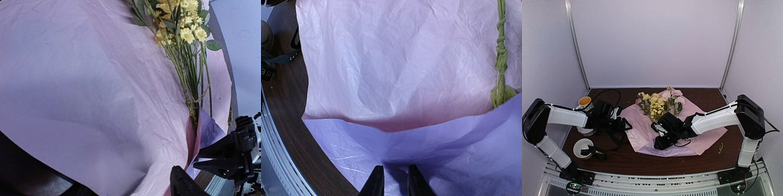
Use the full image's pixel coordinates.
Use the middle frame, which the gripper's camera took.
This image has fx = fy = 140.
**Question:** is the camera less than 20 centimetres away from the green stem at (x=501, y=61)
Yes or no?
**Answer:** Yes

**Question:** is the camera less than 20 centimetres away from pixel (x=473, y=124)
Yes or no?
**Answer:** Yes

**Question:** is the camera less than 5 centimetres away from the paper at (x=383, y=61)
Yes or no?
**Answer:** No

